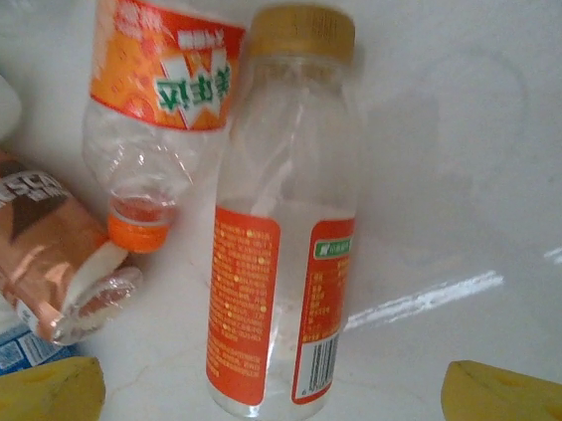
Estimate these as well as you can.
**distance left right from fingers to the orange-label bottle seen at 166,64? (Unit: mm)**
Left: 38 millimeters

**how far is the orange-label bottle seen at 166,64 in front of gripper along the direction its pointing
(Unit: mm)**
~84 millimeters

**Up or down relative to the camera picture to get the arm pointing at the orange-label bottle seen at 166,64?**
Up

